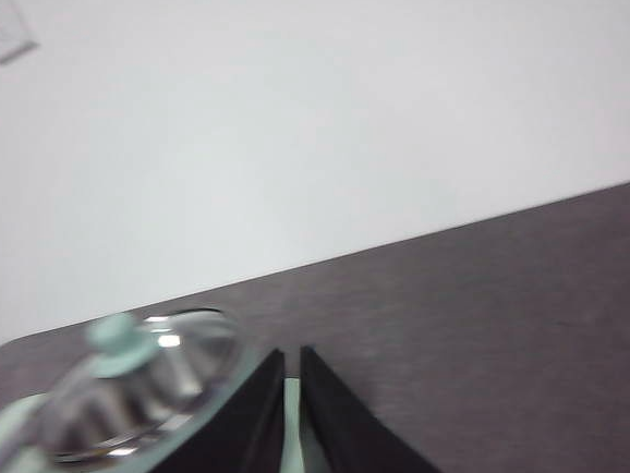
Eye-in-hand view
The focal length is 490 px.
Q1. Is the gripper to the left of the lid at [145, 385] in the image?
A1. nope

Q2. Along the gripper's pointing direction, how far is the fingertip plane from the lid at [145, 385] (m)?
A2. 0.174 metres more.

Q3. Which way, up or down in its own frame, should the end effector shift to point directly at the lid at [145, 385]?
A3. It's down.

